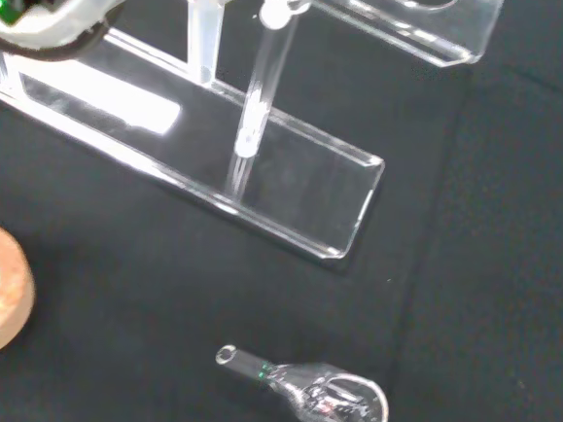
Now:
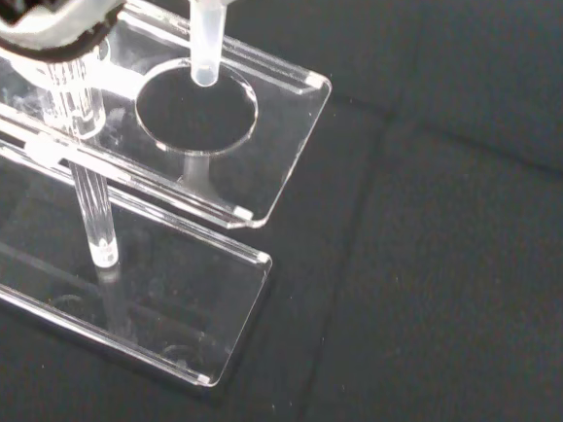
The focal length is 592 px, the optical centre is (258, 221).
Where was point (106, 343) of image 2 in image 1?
[248, 218]
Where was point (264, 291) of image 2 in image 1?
[377, 189]
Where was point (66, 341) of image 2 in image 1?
[215, 214]
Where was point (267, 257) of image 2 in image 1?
[380, 160]
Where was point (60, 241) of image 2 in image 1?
[203, 134]
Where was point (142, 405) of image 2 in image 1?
[282, 269]
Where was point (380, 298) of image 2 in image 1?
[475, 203]
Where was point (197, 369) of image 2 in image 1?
[326, 245]
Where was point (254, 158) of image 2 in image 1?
[461, 16]
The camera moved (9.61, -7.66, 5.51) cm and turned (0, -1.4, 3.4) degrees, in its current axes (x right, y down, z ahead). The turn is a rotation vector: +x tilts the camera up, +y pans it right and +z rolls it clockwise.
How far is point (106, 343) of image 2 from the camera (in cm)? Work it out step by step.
In image 1: (248, 218)
Lens distortion: small
Without the rotation = (248, 218) rotated by (0, 1.4, -3.4) degrees = (262, 218)
Disparity in x = 262 - 106 = 156 px
Pixels from centre = 262 - 258 = 4 px
Depth = (focal length · move right - pixels from centre · move ahead) / disparity = (592 · 9.61 - 4 · 5.51) / 156 = (5689.12 - 22.04) / 156 = 5667.08 / 156 = 36.3 cm
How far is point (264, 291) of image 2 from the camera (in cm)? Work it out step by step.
In image 1: (377, 189)
Lens distortion: small
Without the rotation = (377, 189) rotated by (0, 1.4, -3.4) degrees = (390, 181)
Disparity in x = 390 - 264 = 126 px
Pixels from centre = 390 - 258 = 132 px
Depth = (focal length · move right - pixels from centre · move ahead) / disparity = (592 · 9.61 - 132 · 5.51) / 126 = (5689.12 - 727.32) / 126 = 4961.8 / 126 = 39.4 cm
